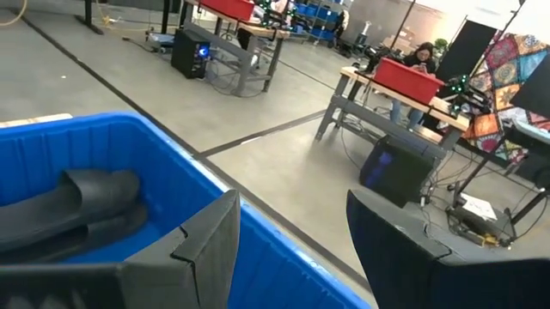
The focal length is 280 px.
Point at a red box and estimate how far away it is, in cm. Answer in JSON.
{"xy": [396, 76], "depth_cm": 253.4}
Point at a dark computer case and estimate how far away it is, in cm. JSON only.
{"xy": [396, 170], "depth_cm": 249.5}
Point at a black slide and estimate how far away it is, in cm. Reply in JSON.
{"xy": [94, 193], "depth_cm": 46.6}
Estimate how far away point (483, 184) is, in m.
3.38
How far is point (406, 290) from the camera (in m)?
0.07
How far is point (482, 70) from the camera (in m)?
4.14
